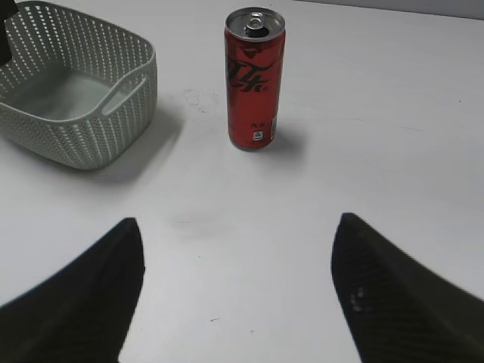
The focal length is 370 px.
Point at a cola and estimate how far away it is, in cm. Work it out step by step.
Location: (255, 79)
Edges: (225, 78), (280, 78)
Span in the image = 280 - 225 = 55 px
Real span: about 5.3 cm
Distance = focal length * real span / span in the image = 370 * 5.3 / 55 = 35.7 cm
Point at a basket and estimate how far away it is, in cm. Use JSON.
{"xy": [84, 128], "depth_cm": 34.7}
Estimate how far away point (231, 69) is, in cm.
34.3
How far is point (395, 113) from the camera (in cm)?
45.6
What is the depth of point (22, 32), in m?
0.441
